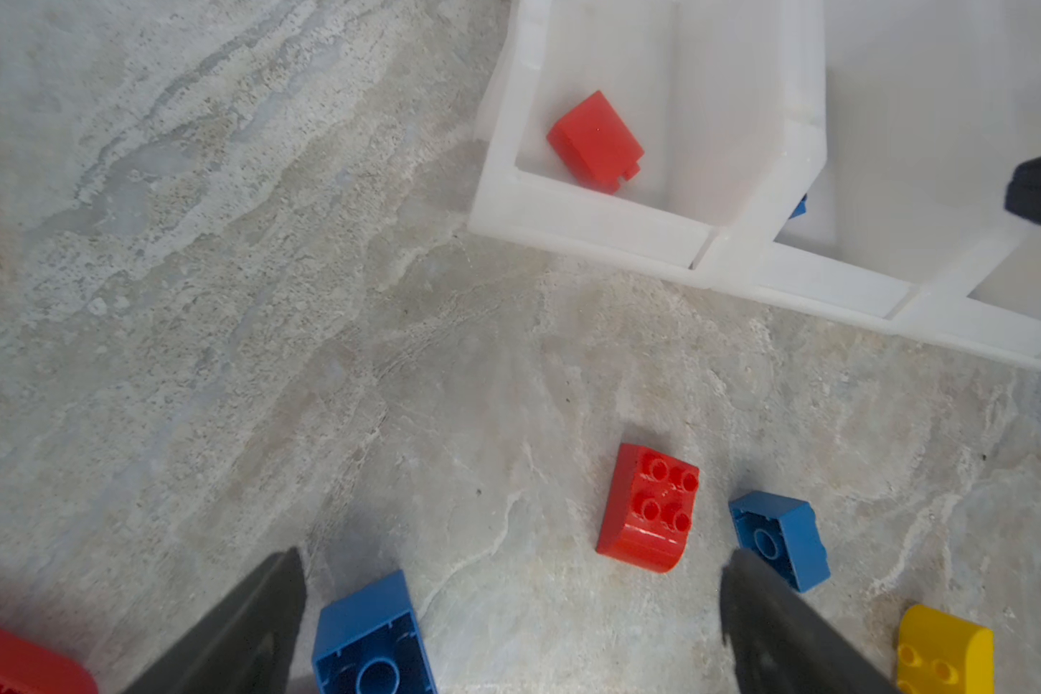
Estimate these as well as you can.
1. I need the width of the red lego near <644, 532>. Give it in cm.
3.6cm
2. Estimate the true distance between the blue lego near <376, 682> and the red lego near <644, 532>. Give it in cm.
11.6cm
